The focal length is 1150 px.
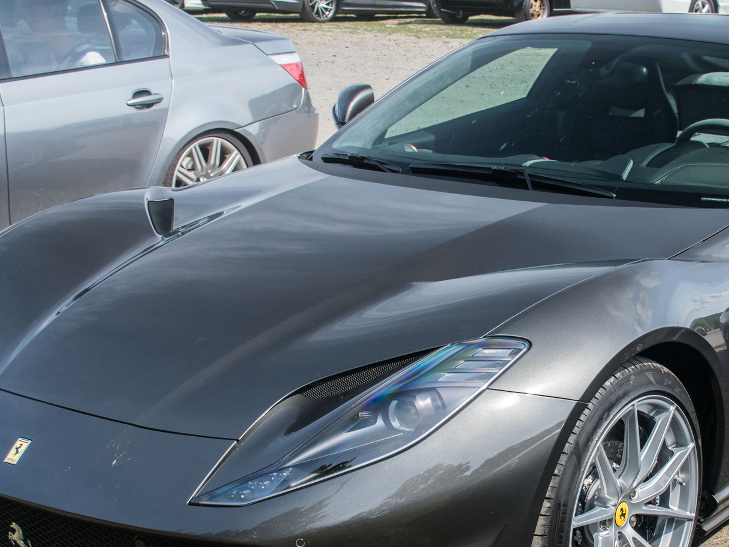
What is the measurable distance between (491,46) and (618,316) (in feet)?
6.06

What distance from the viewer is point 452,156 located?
3.62 m

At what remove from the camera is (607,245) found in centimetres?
287

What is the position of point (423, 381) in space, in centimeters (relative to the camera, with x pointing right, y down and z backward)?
(12, 22, -238)

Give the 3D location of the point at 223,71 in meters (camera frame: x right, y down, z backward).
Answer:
(-0.72, -1.05, -6.26)

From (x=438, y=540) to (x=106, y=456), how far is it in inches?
27.2

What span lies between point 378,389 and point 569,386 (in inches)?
16.0

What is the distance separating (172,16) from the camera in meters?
6.32

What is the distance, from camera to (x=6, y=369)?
278cm

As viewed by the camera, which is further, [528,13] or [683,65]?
[528,13]

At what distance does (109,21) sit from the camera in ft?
19.7

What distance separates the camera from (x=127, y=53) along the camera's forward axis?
19.7 ft

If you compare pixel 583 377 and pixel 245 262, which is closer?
pixel 583 377

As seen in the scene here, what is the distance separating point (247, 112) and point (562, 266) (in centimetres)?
378

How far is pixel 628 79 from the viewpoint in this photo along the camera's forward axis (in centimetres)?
364

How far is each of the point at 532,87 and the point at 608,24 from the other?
1.37 feet

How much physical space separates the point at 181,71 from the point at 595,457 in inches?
161

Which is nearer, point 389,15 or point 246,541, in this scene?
point 246,541

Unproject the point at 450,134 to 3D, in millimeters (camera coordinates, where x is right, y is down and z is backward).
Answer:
(283, -454, -3798)

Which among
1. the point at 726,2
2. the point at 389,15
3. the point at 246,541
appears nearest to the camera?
the point at 246,541

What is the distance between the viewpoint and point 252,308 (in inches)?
107

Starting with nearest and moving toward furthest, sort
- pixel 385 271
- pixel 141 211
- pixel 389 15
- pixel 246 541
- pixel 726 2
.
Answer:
pixel 246 541
pixel 385 271
pixel 141 211
pixel 726 2
pixel 389 15

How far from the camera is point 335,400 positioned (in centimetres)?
239
